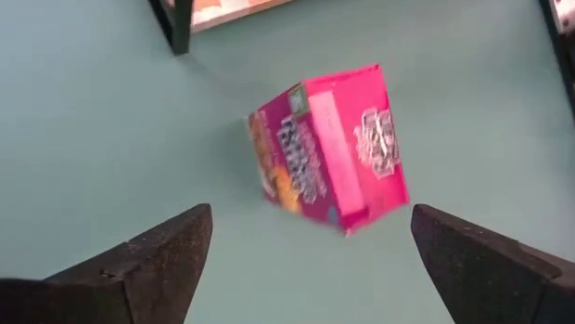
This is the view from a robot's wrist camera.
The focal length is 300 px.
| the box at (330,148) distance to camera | 13.0 cm |
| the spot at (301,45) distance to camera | 25.5 cm |
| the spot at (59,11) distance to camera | 19.2 cm |
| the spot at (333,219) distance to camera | 14.1 cm |
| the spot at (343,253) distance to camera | 26.9 cm |
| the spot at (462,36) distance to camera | 32.4 cm |
